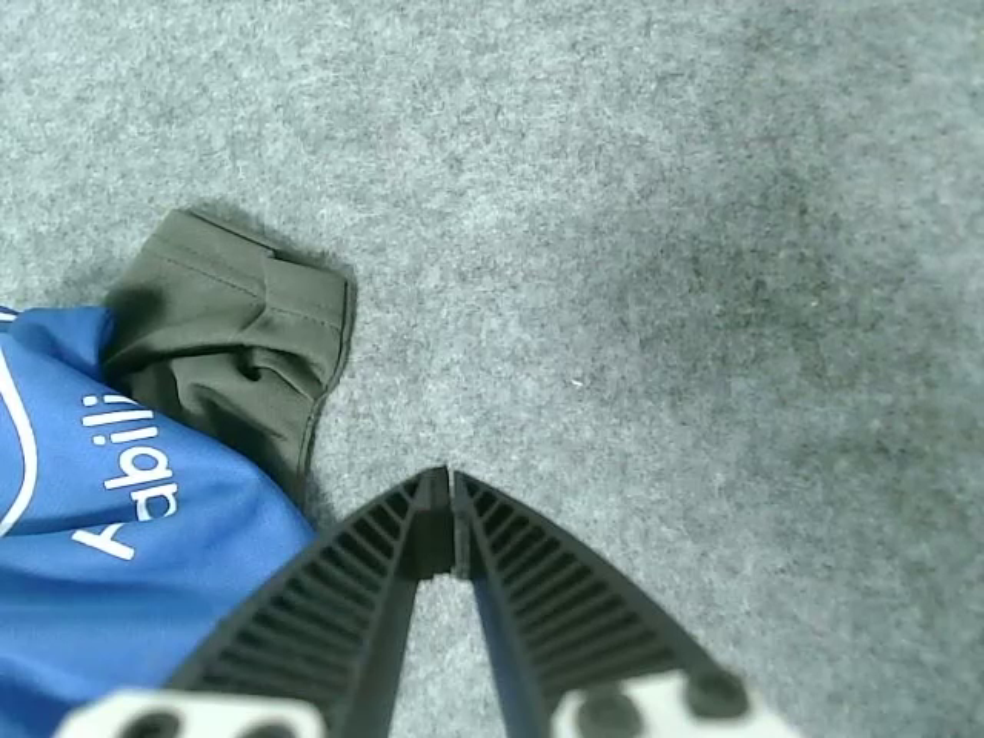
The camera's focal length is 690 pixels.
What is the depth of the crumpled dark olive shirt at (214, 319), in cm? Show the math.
Physical size ≈ 8.3 cm
Edges: (131, 266), (328, 393)
Size in the image = √((328 - 131)² + (393 - 266)²) = 234 px
Distance = focal length × physical size / size in the image = 690 × 8.3 / 234 = 24.5 cm
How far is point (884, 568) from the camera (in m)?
0.201
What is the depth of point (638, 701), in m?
0.074
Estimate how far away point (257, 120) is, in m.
0.246
